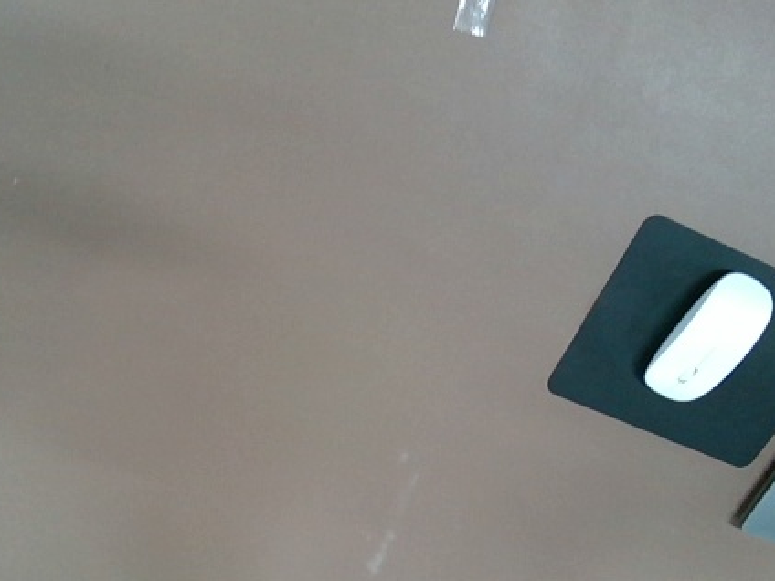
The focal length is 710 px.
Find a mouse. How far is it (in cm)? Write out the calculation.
Location: (715, 335)
Opposite edges: (663, 397), (759, 282)
Span in pixels = √((759 − 663)² + (397 − 282)²) = 150 px
Real span ≈ 11.2 cm
Distance = focal length × real span / span in pixels = 710 × 11.2 / 150 = 53.0 cm
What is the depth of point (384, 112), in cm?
49.7
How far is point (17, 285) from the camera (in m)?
0.552
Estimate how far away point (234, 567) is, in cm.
67.2
